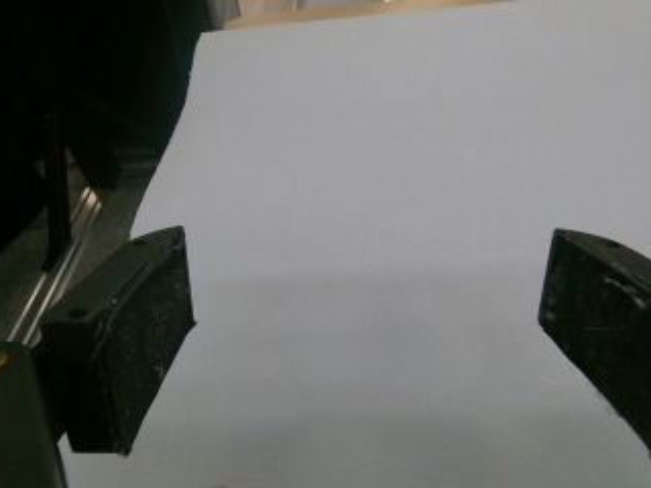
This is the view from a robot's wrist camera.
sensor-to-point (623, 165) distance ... 20 cm
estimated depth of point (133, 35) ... 122 cm
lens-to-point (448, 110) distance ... 24 cm
